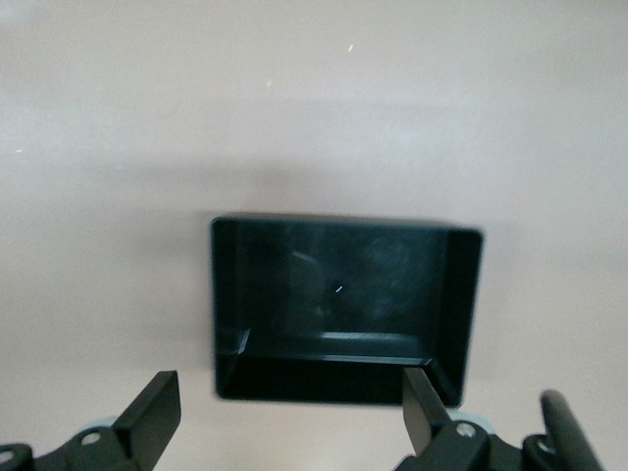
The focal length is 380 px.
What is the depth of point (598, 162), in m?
0.51
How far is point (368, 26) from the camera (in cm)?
48.1
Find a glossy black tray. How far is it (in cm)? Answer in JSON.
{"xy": [328, 304], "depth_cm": 54.5}
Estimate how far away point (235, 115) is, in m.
0.51
